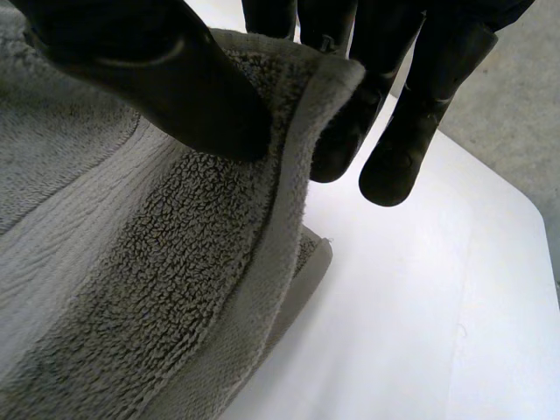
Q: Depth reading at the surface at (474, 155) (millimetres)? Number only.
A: 590
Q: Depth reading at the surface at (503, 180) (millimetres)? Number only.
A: 579
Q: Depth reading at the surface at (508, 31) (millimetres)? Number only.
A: 492
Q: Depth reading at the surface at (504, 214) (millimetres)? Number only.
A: 504
